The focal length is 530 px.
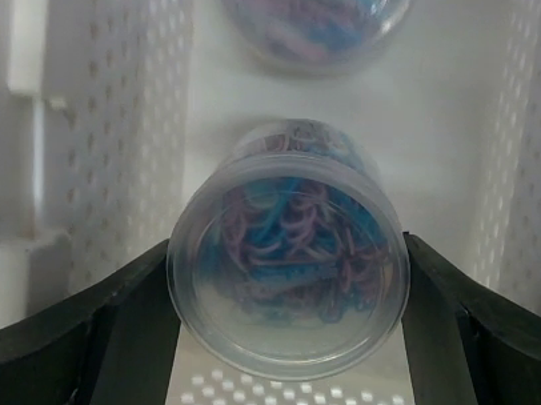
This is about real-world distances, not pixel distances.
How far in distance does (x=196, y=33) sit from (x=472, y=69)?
0.343 ft

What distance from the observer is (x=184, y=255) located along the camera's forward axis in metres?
0.122

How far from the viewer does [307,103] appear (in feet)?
0.608

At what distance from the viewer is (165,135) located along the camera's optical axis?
0.201 m

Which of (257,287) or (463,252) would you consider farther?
(463,252)

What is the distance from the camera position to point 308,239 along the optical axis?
121 mm

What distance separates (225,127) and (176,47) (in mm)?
35

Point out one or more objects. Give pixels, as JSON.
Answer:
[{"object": "white organizer", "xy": [121, 55]}]

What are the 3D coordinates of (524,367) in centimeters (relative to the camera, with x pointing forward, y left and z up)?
(6.1, -3.0, -2.0)

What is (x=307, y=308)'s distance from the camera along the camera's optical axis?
0.123 m

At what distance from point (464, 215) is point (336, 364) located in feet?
0.328

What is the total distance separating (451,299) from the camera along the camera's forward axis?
0.095 meters

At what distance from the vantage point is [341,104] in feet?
0.608

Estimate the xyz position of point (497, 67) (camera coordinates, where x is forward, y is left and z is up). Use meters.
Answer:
(0.182, -0.082, 0.049)

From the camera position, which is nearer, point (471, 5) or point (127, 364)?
point (127, 364)

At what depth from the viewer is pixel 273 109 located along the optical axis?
18.9 centimetres

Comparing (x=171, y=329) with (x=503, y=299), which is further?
(x=171, y=329)
